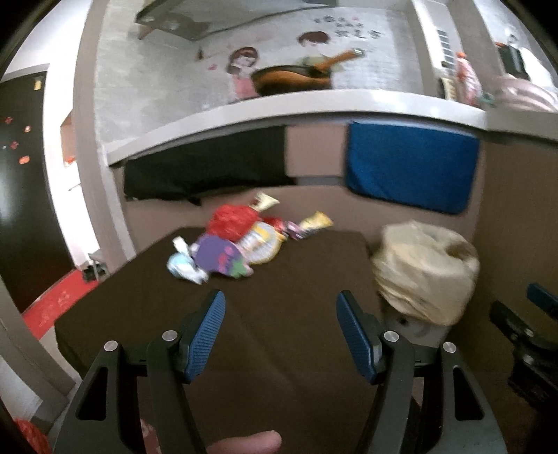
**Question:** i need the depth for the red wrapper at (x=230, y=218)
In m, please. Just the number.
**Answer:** 0.388

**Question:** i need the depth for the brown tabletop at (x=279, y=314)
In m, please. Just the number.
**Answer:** 0.290

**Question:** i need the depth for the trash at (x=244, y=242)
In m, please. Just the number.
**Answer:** 0.425

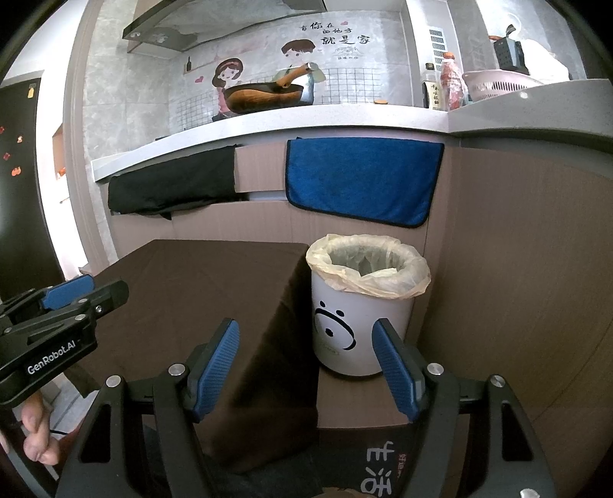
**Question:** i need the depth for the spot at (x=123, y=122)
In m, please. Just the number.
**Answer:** 0.788

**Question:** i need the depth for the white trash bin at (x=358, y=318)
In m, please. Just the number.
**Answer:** 0.422

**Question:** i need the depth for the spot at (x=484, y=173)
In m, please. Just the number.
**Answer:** 0.313

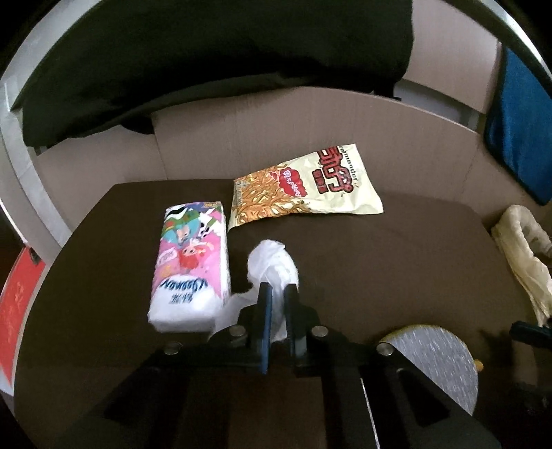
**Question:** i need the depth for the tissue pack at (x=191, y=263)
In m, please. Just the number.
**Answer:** 0.136

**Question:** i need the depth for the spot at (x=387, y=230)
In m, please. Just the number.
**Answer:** 0.193

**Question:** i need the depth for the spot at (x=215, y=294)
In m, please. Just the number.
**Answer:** 0.122

